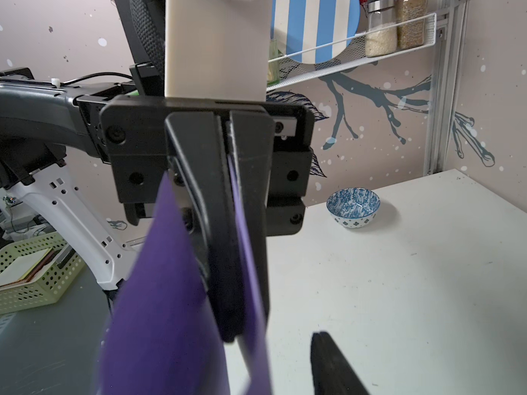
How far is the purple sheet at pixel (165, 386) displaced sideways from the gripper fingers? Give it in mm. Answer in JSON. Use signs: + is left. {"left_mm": 19}
